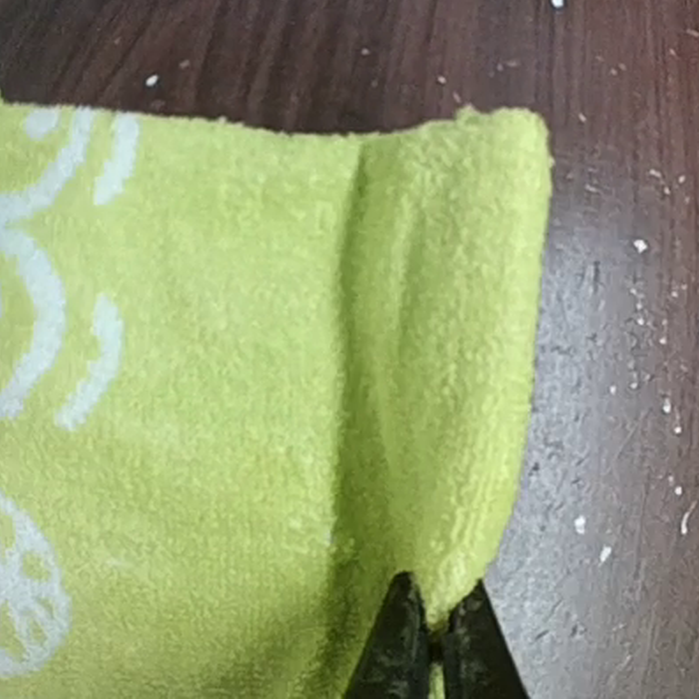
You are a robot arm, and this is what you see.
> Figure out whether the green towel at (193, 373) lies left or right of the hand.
left
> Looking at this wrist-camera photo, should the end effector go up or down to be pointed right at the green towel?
up
